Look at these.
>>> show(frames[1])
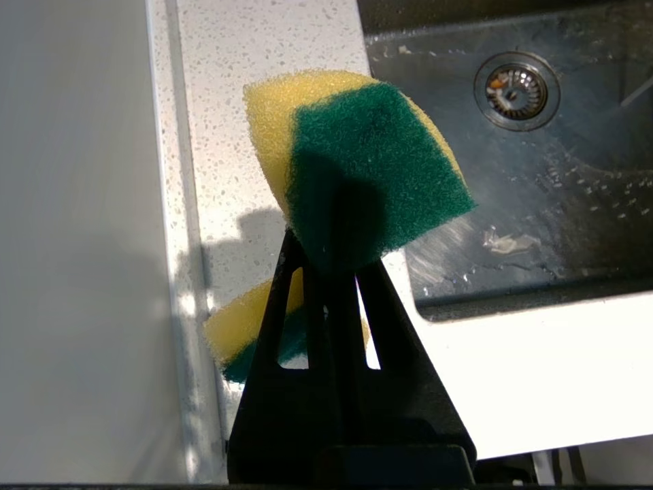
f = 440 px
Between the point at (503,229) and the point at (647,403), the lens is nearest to the point at (647,403).
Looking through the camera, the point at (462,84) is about 0.638 meters away.
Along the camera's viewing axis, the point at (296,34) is 0.367 meters out.
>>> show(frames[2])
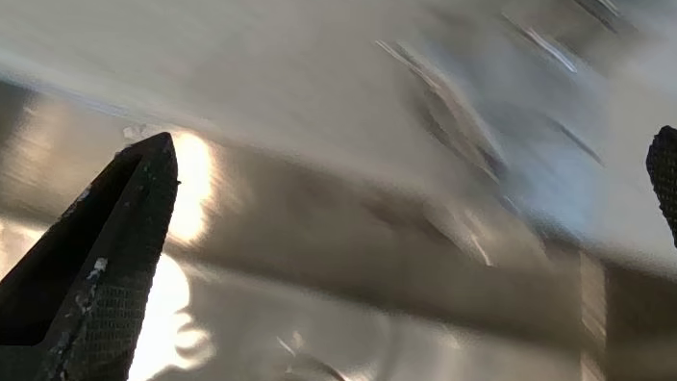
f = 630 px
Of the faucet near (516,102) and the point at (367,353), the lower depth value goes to the faucet near (516,102).
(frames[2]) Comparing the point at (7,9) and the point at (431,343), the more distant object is the point at (431,343).
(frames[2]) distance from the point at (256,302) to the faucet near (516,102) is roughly 0.234 meters
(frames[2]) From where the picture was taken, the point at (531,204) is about 0.304 meters away.
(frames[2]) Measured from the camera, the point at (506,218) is 0.299 meters away.
